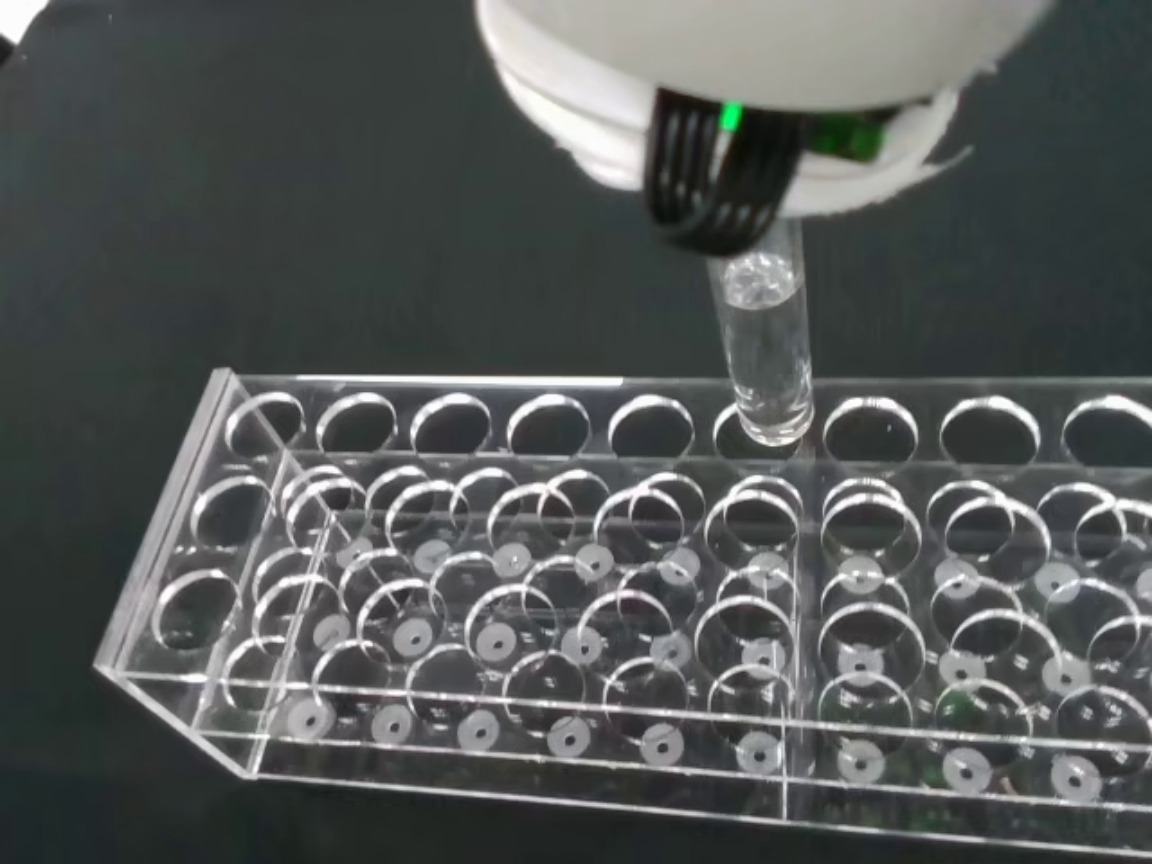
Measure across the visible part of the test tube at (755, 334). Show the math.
True span ≈ 1.6 cm
Edges: (722, 337), (806, 331)
Span in the image = sqrt((806 - 722)^2 + (337 - 331)^2) = 84 px
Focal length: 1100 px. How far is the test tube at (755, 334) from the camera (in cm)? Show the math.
Depth = focal length * true span / span in the image = 1100 * 1.6 / 84 = 21.0 cm
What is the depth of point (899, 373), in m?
0.334
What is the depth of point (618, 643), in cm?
28.5
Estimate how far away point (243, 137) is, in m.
0.449
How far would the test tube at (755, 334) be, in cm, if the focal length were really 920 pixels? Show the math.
Depth = focal length * true span / span in the image = 920 * 1.6 / 84 = 17.5 cm
